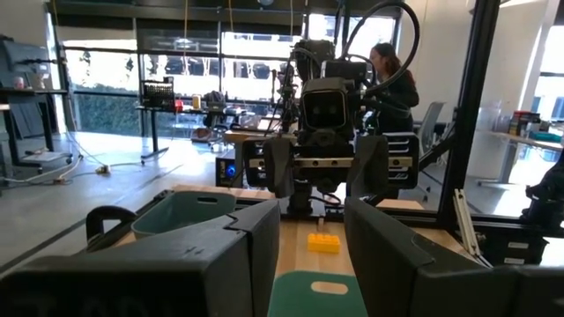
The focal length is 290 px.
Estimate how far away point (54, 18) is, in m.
3.960
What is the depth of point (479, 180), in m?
3.598
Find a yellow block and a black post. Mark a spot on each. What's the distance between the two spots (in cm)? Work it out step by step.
Yellow block: pixel (322, 242), depth ≈ 58.9 cm
Black post: pixel (471, 106), depth ≈ 62.8 cm
Gap in the image plane ≈ 44.3 cm
Depth gap = 62.8 − 58.9 = 3.9 cm
Distance = √(gap in the image plane² + depth gap²) = √(44.3² + 3.9²) = 44.5 cm
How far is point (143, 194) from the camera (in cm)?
271.1
